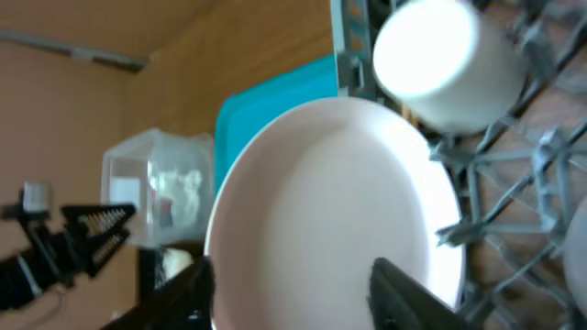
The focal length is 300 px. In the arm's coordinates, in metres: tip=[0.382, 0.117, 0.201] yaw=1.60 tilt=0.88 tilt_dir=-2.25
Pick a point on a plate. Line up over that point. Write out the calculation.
Plate: at (331, 202)
Where the gripper would land: (459, 224)
Offset right in the image ≈ -0.048 m
Offset up in the image ≈ 0.019 m
Image right, in the arm's axes = (cos(yaw), sin(yaw)) = (cos(1.60), sin(1.60)) = (-0.029, 1.000)
Image up, in the arm's axes = (-sin(yaw), cos(yaw)) = (-1.000, -0.029)
Move = offset right · image right + offset up · image up = -0.048 · (-0.029, 1.000) + 0.019 · (-1.000, -0.029) = (-0.018, -0.049) m
New position = tip + move = (0.382, 0.117) + (-0.018, -0.049) = (0.364, 0.068) m
Distance to move = √((-0.018)² + (-0.049)²) = 0.052 m
Lined up to begin with (within 0.02 m)? 0.052 ≥ 0.02, so no
